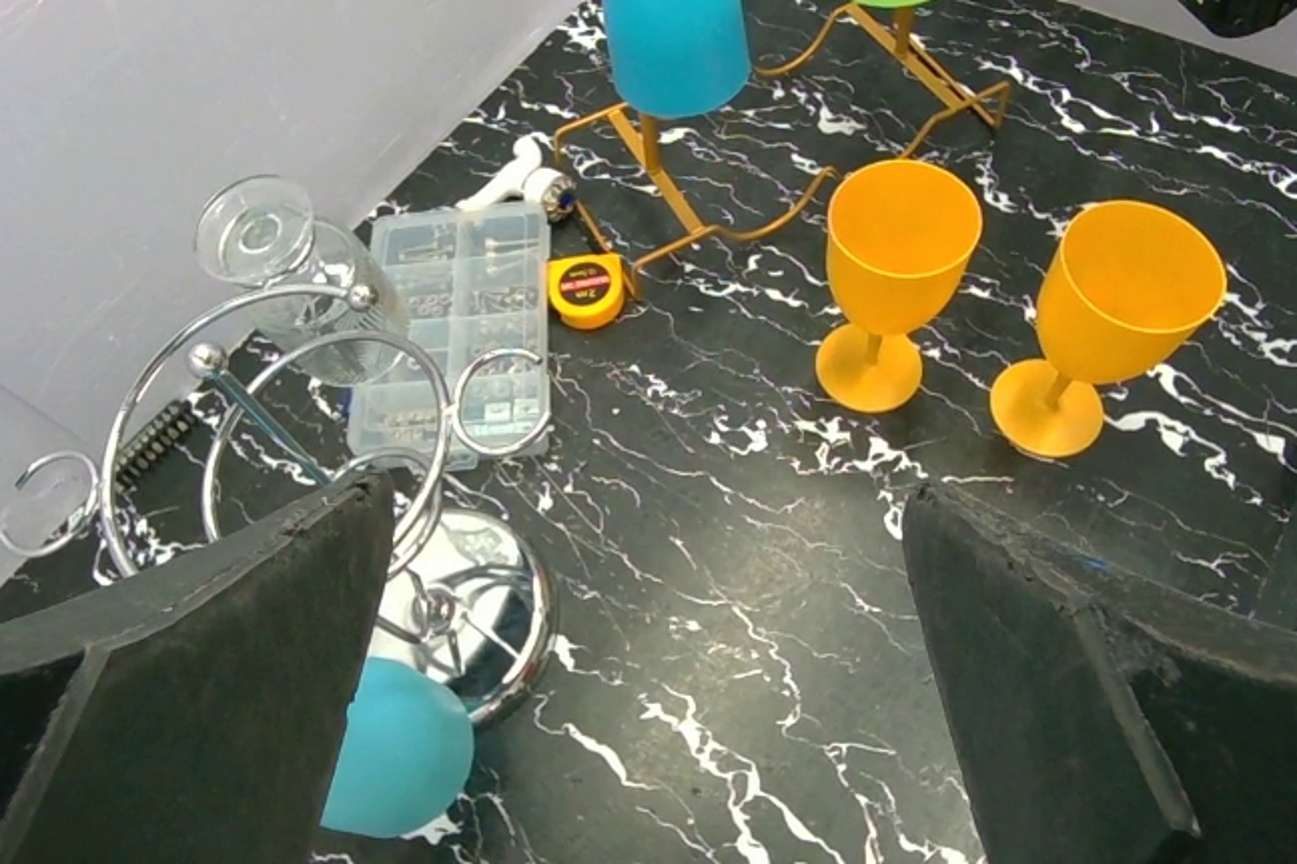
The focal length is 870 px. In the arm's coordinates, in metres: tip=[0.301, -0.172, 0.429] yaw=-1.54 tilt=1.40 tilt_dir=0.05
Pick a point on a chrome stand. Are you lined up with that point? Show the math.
Chrome stand: pixel (466, 604)
Going straight down, the gripper lands at: (702, 772)
Offset right in the picture ~ -0.147 m
Offset up in the picture ~ 0.097 m
Picture right, in the arm's axes = (cos(yaw), sin(yaw)) = (cos(-1.54), sin(-1.54)) = (0.031, -1.000)
Picture up, in the arm's axes = (-sin(yaw), cos(yaw)) = (1.000, 0.031)
Move = offset right * picture right + offset up * picture up = -0.147 * (0.031, -1.000) + 0.097 * (1.000, 0.031) = (0.092, 0.150) m
Target = tip + move = (0.301, -0.172) + (0.092, 0.150) = (0.393, -0.022) m
Distance to move = sqrt(0.092**2 + 0.150**2) = 0.176 m
Lined up (within 0.02 m)? 0.176 >= 0.02, so no
